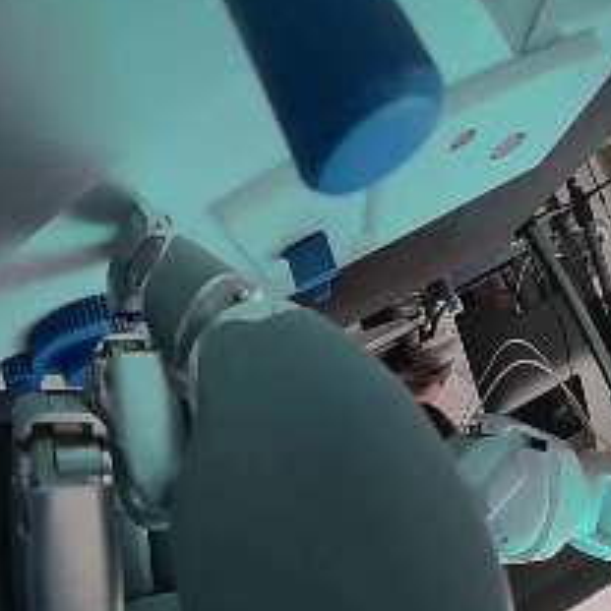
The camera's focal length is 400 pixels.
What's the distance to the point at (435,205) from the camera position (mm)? 261 mm
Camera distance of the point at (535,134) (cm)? 22.4 cm
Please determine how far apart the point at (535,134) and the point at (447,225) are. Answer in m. 0.132 m
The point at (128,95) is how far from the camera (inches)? 2.8 in
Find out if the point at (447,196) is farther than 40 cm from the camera nope
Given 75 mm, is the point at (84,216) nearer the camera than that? nope
